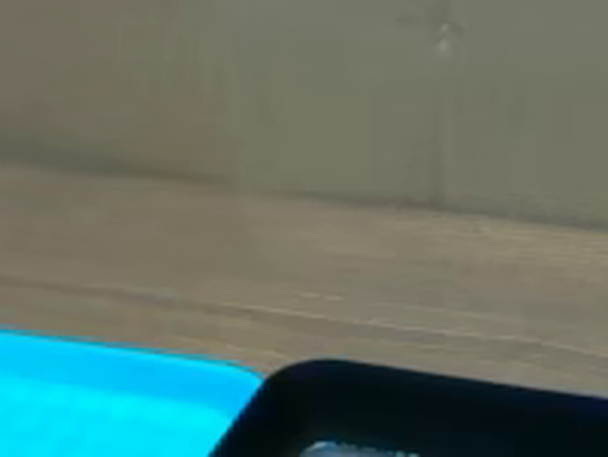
between pixel (470, 216) and pixel (179, 361) which is further from camera
Pixel (470, 216).
Could you estimate how far pixel (137, 397) is from the camera? Round it.
46 centimetres.
Let me know the depth of pixel (446, 55). Round it.
60 centimetres.
If I'm looking through this camera, how far away is pixel (83, 349)? Round it.
49 centimetres.
Depth estimate for pixel (415, 325), please. Round it.
51 centimetres.
Camera distance of pixel (37, 59)? Round it.
73 centimetres.
